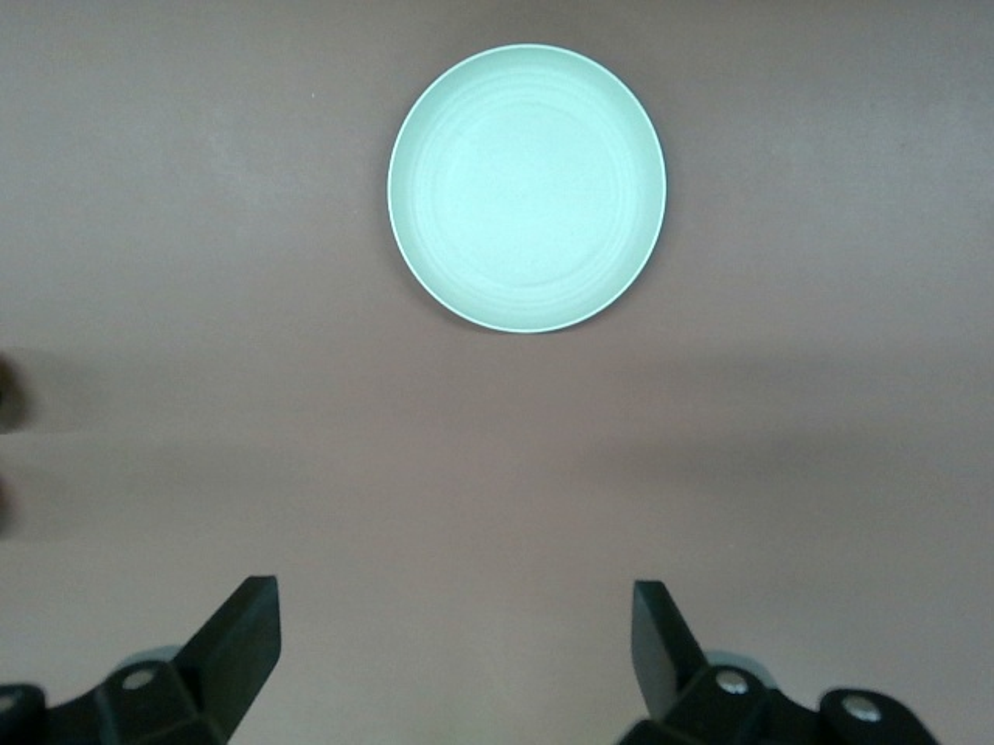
**Before grasping the green plate at (x=528, y=187), what lateral and vertical alignment move is needed (metres)? Number only. Count right and up as positive.**
(0.038, 0.177)

**Given the gripper's current pointing direction, how far ahead of the fingertips is the green plate at (x=528, y=187) (metres)? Number only.**
0.364

